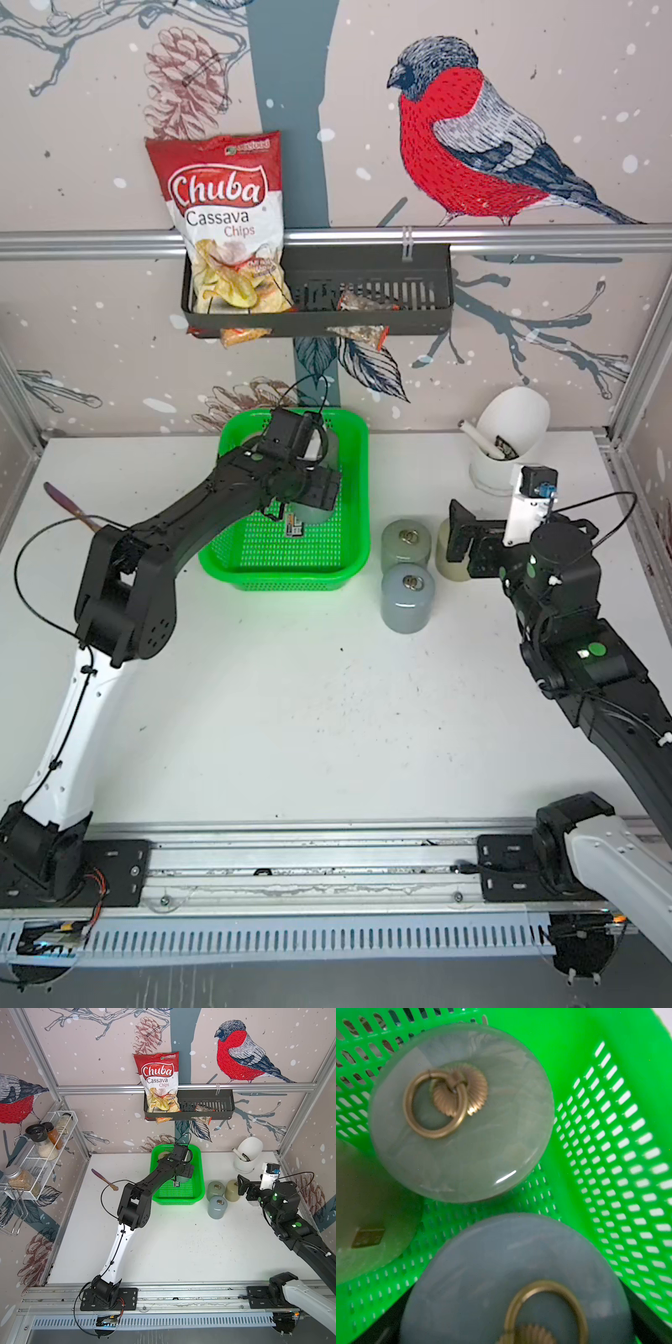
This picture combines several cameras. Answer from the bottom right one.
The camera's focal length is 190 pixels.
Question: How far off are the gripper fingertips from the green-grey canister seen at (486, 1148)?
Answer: 0.065 meters

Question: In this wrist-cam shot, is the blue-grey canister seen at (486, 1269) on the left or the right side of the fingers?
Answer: left

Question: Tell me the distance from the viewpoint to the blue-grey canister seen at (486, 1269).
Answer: 0.060 meters

